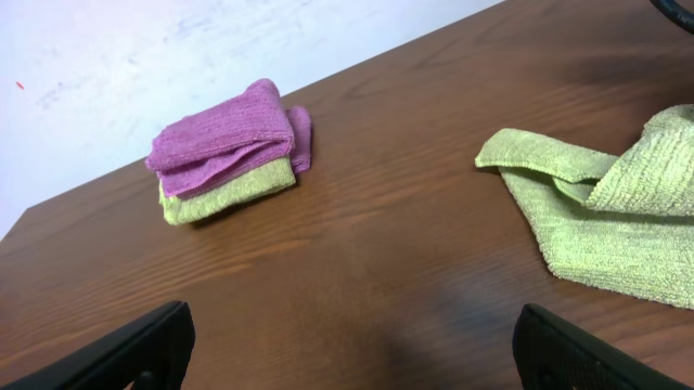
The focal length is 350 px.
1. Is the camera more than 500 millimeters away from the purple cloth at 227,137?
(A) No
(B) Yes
(A)
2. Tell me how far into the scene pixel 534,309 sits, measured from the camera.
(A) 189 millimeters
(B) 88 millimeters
(B)
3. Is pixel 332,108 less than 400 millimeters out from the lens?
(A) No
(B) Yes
(A)
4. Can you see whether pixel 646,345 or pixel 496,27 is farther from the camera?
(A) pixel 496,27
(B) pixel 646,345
(A)
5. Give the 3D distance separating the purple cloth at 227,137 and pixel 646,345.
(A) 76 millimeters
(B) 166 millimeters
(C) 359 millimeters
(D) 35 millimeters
(C)
